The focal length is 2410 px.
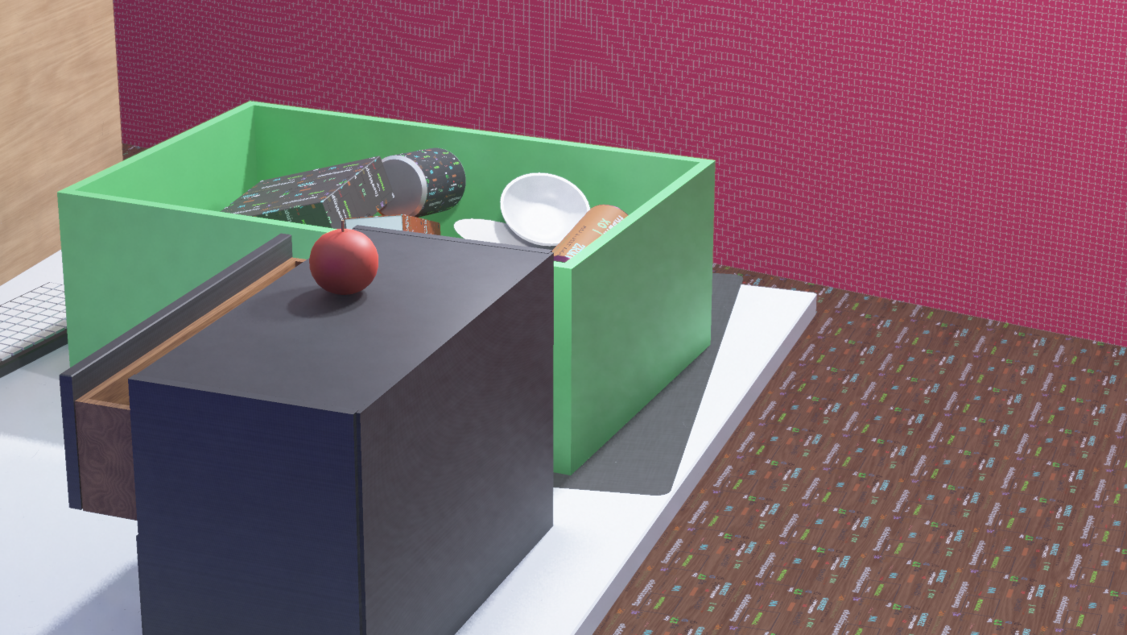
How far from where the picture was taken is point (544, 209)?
2.70 meters

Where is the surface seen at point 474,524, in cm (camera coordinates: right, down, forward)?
(-7.8, 18.2, 211.9)

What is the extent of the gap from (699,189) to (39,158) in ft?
2.87

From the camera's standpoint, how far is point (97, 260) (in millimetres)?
2581

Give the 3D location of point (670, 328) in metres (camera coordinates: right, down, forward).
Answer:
(0.118, 0.012, 2.636)

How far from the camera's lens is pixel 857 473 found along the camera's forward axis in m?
4.44

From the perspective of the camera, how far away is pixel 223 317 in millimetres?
2057

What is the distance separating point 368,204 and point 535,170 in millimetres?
245

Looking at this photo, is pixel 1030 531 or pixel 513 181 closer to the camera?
pixel 513 181

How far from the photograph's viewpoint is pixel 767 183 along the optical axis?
5398 millimetres

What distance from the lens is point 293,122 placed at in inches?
113.61

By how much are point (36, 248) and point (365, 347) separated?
1146 mm

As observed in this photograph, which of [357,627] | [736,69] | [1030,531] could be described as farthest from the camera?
[736,69]

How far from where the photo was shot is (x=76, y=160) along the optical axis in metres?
3.09

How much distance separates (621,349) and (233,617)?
66.7 centimetres

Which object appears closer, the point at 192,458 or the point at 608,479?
the point at 192,458

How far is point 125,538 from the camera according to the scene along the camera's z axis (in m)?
2.29
